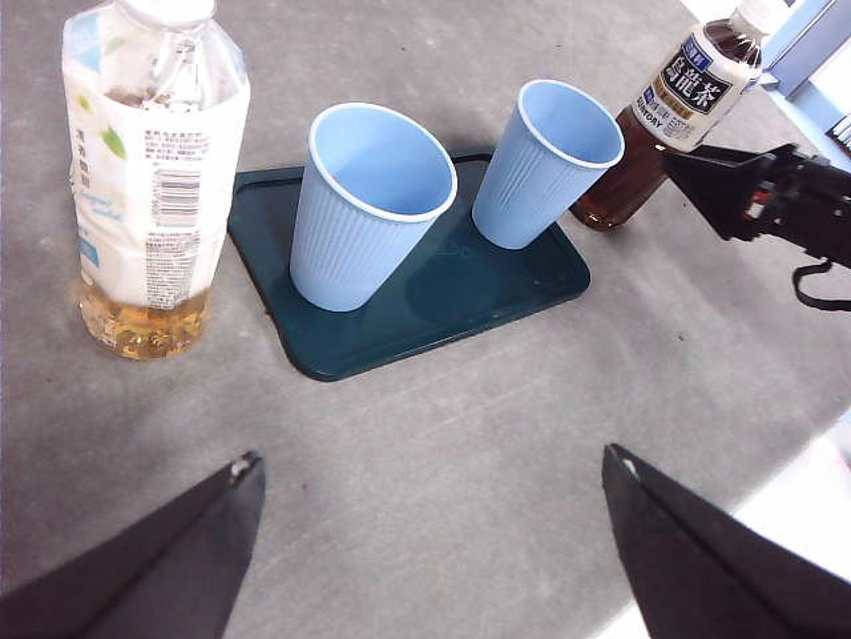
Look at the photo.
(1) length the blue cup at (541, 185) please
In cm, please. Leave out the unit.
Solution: 12.2
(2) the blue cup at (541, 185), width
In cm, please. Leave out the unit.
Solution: 7.1
